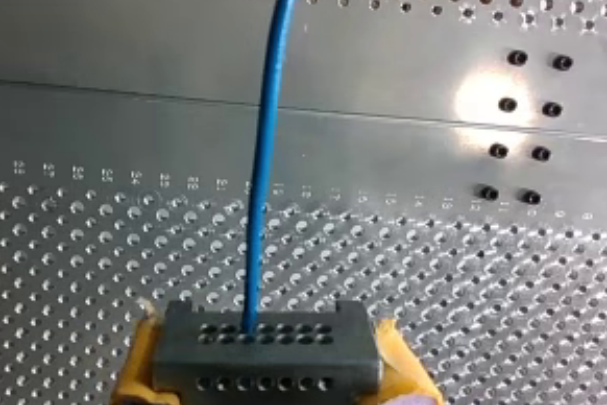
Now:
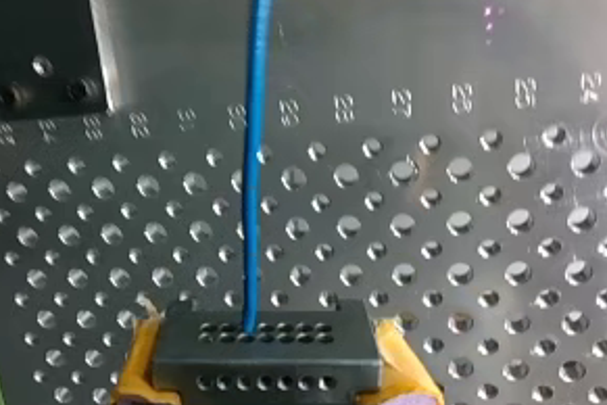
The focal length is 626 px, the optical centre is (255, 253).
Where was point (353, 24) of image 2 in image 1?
[25, 128]
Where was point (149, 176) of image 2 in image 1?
out of view
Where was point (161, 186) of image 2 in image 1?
out of view
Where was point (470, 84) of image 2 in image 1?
[82, 167]
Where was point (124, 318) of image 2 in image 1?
out of view
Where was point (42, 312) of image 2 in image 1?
out of view
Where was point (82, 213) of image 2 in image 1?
out of view
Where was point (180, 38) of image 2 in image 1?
out of view
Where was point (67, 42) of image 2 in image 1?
out of view
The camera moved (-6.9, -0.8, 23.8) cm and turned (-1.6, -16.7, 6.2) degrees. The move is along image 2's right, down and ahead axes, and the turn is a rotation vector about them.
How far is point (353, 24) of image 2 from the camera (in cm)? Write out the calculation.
Match in image 1: (25, 128)
Lens distortion: small
Corrected for the turn = (25, 128) rotated by (1.6, 16.7, -6.2) degrees = (204, 133)
Shift in x = 204 - 353 = -149 px
Pixels from centre = 204 - 255 = -51 px
Depth = (focal length * move right - pixels from centre * move ahead) / shift = (626 * (-6.9) - (-51) * 23.8) / (-149) = (-4319.4 - (-1213.8)) / (-149) = -3105.6 / (-149) = 20.8 cm
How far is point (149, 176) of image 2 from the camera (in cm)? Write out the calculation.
Match in image 1: out of view, so can't triangulate
Depth ≈ 25.2 cm
